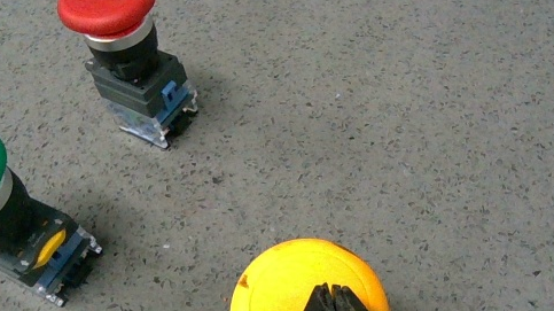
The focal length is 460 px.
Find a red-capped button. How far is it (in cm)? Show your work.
Position in the image: (108, 1)
Opposite edges: (59, 1), (154, 1)
Size in the image = 154 - 59 = 95 px
Real size ≈ 3.6 cm
Depth = focal length * real size / size in the image = 460 * 3.6 / 95 = 17.4 cm
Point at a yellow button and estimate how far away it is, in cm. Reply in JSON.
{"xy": [273, 289], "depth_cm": 10.9}
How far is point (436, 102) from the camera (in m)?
0.24
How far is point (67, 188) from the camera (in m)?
0.22
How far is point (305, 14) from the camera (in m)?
0.28
